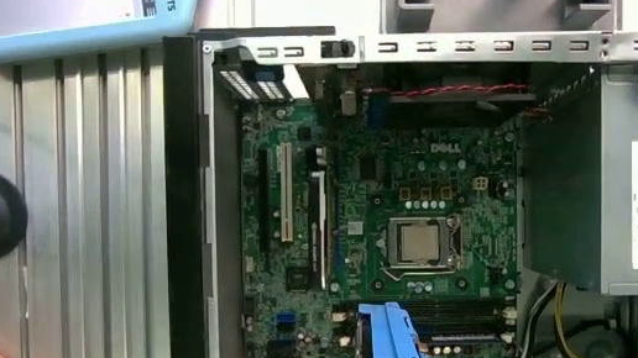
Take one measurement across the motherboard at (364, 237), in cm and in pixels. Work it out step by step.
Physical span ≈ 24.2 cm
Endpoints: (245, 237), (517, 237)
Apparent span = 517 − 245 = 272 px
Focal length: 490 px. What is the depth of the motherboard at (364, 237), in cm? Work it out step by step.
Depth = focal length × physical span ÷ apparent span = 490 × 24.2 ÷ 272 = 43.6 cm
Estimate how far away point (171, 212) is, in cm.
27.9
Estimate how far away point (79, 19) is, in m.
0.42
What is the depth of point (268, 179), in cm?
42.7
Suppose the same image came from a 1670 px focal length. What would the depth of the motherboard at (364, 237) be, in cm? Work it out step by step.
Depth = focal length × physical span ÷ apparent span = 1670 × 24.2 ÷ 272 = 148.6 cm
